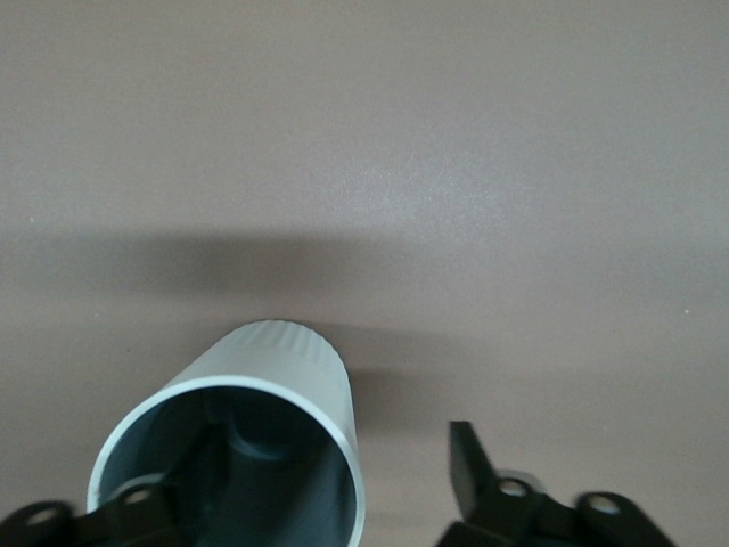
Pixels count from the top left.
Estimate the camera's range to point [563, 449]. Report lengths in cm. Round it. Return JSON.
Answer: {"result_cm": 23}
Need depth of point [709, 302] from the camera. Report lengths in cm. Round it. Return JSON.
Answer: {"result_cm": 23}
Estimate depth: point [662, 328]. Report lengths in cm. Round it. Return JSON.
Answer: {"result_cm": 23}
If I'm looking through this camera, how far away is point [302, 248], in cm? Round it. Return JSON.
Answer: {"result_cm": 22}
